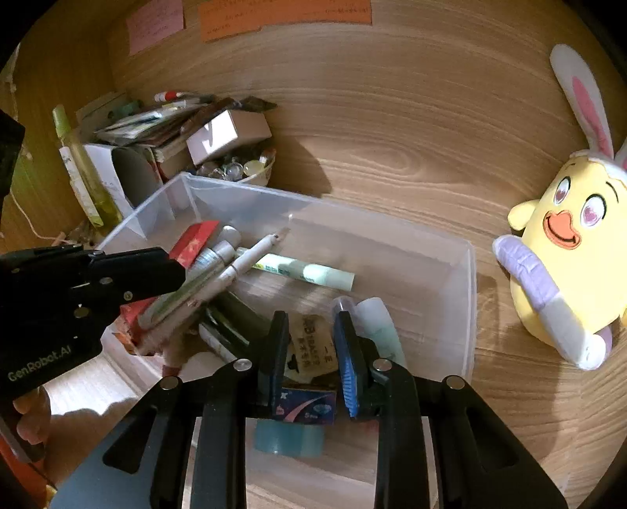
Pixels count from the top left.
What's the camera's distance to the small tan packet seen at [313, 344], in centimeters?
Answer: 14.0
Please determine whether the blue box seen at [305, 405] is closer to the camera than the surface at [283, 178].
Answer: Yes
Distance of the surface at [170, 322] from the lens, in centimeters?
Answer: 13.7
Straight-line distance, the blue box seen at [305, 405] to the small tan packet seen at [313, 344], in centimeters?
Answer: 3.8
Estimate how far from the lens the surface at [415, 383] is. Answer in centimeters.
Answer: 6.6
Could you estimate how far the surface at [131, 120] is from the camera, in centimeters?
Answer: 20.1
